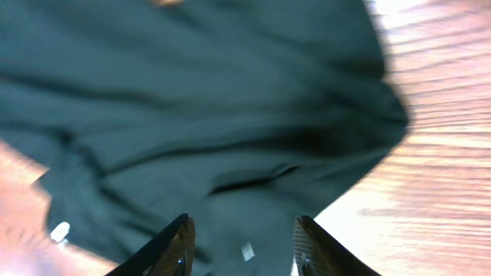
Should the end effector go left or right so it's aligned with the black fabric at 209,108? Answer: Going by the photo, left.
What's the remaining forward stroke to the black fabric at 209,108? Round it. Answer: 16 centimetres.
